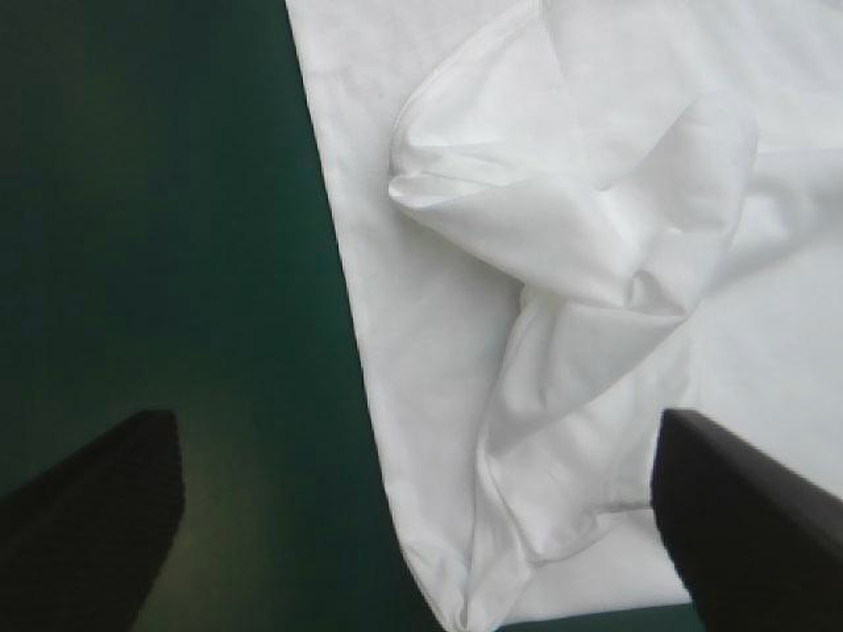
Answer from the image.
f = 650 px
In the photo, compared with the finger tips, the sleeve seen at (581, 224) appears higher.
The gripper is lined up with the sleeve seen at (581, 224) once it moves 6 cm to the right and 0 cm up.
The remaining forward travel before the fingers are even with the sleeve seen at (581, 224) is 14 cm.
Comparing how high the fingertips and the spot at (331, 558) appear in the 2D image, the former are higher.
